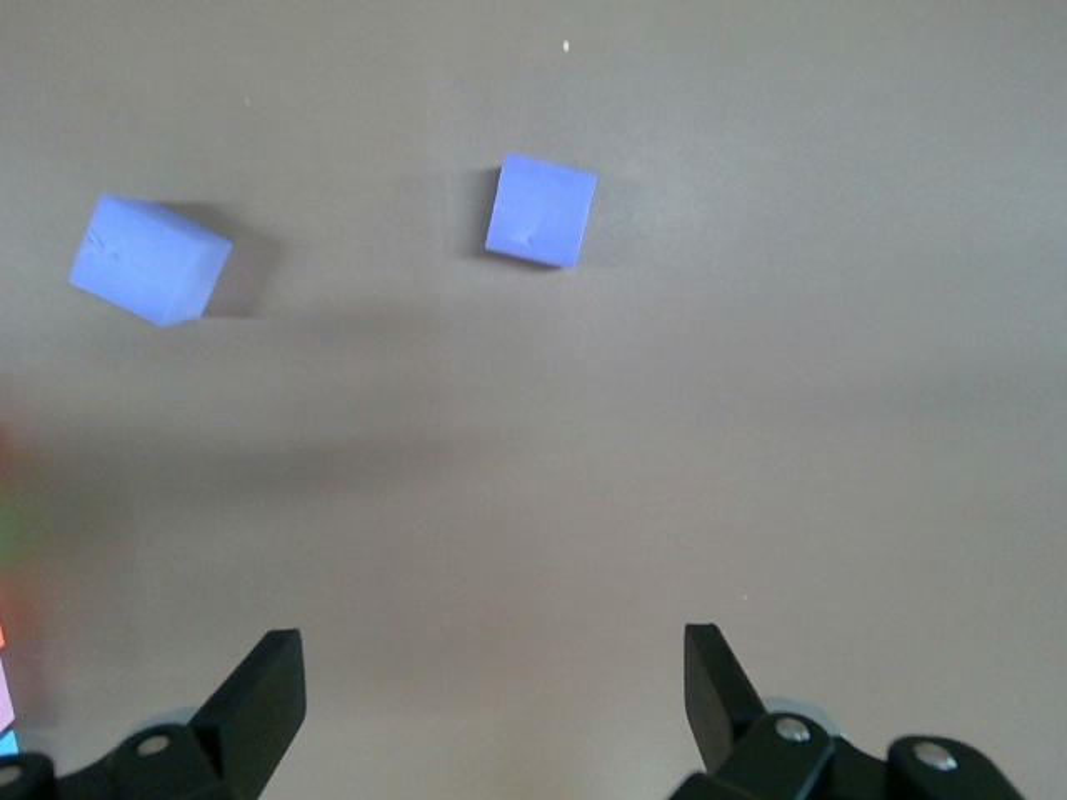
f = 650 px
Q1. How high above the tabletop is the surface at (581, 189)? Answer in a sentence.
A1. The surface at (581, 189) is 5.7 centimeters above the tabletop.

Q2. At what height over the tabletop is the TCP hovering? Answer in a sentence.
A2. The fingertips are 33.4 centimeters off the tabletop.

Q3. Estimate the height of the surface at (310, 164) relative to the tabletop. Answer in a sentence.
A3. Measured up from the tabletop, the surface at (310, 164) is at 0.0 centimeters.

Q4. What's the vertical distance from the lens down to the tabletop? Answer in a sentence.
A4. The lens's height over the tabletop is 48.1 centimeters.

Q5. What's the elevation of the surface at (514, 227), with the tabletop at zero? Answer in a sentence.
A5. Relative to the tabletop, the height of the surface at (514, 227) is 5.7 centimeters.

